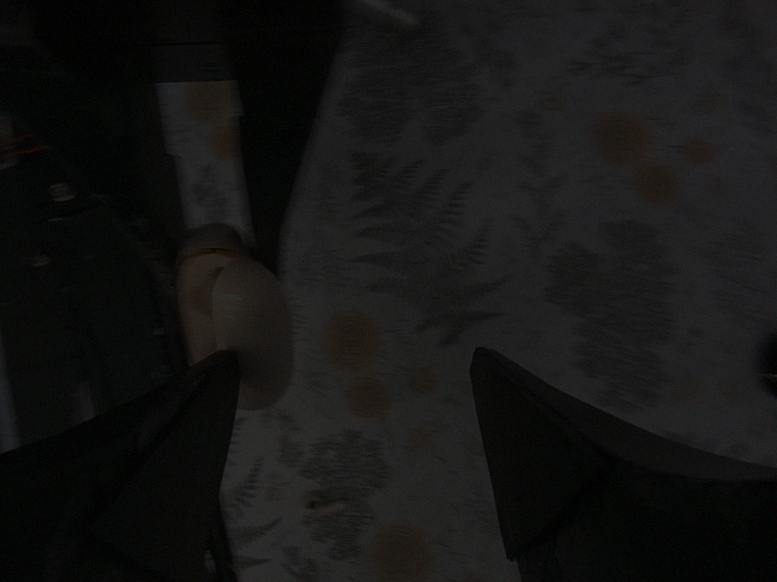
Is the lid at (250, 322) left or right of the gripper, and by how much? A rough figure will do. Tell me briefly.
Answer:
I'd say 29 millimeters left.
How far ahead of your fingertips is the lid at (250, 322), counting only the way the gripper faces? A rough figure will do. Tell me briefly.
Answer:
Approximately 7 millimeters.
